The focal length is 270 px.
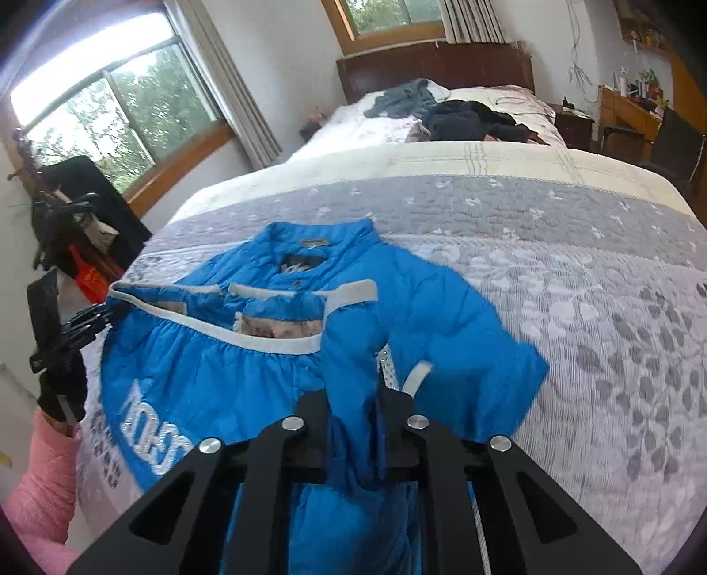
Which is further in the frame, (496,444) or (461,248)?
(461,248)

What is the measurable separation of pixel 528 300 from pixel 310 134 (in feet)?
8.91

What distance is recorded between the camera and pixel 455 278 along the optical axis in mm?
225

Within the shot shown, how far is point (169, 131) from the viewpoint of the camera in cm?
130.0

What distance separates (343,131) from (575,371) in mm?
2018

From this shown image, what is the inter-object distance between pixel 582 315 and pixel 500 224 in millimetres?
143

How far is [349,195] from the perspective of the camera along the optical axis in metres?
0.41

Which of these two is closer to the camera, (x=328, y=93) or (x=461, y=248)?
(x=461, y=248)

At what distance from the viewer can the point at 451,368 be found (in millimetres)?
167

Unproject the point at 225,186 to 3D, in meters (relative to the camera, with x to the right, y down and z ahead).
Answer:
(-0.404, -0.363, 0.735)

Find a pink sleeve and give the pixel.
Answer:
(44, 478)

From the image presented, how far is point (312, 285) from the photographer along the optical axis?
287 mm

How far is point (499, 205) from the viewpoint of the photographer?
11.57 inches

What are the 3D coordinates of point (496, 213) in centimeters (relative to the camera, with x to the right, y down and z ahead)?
(17.5, -10.7, 28.7)

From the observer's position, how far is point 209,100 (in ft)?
4.82

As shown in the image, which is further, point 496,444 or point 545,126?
point 545,126

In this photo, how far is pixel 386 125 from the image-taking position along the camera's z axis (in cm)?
156.0

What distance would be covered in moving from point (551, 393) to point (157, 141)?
7.131 ft
